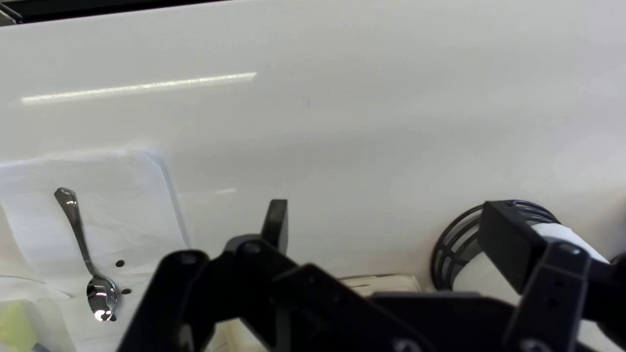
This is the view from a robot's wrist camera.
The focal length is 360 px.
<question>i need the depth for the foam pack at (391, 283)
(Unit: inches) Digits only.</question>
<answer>17.0</answer>
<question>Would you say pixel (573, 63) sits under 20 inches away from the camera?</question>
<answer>yes</answer>
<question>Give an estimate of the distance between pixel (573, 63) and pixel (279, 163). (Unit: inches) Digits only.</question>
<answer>12.3</answer>
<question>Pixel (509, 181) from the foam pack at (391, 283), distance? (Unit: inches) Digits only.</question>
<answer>7.1</answer>
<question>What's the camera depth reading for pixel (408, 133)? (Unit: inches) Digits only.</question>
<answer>14.9</answer>
